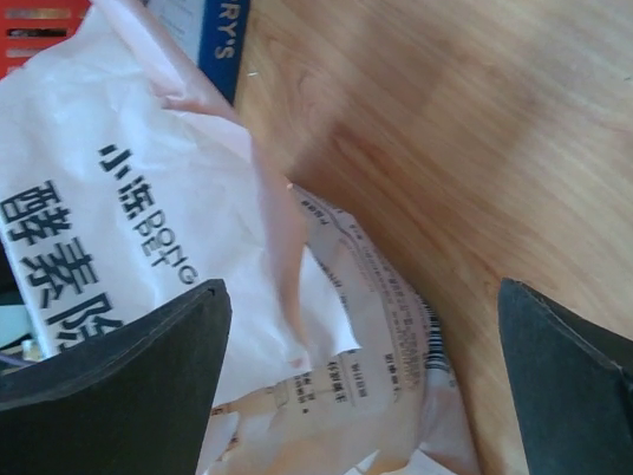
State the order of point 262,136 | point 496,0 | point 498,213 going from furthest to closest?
point 262,136 > point 498,213 > point 496,0

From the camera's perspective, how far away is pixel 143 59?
0.660 ft

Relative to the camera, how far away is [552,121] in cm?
20.2

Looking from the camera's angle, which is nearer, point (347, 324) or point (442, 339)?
point (347, 324)

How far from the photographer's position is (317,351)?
18.9 centimetres

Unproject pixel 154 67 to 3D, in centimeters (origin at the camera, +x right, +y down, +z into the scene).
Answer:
(-6.2, -6.5, 19.9)

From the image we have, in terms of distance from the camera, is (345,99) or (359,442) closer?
(359,442)

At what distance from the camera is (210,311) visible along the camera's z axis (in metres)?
0.134

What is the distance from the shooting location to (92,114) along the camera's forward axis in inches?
8.36

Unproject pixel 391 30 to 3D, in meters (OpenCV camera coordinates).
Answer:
(0.039, -0.106, 0.255)

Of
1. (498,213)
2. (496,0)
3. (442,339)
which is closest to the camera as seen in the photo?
(496,0)

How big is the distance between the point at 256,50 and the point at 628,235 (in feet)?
0.845

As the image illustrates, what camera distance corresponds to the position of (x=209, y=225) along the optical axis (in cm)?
19.6

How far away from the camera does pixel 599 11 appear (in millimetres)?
179

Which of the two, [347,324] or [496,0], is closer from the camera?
[347,324]

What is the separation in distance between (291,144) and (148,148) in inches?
5.69

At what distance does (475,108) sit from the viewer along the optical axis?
0.228m

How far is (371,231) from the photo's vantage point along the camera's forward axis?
0.977 ft

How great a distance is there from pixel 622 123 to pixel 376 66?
0.130 meters

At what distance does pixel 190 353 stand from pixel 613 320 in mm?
172

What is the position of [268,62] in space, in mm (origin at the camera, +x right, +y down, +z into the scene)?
(-31, -115, 336)

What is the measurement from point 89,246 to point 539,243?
189mm

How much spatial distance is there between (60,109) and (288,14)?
0.506 feet
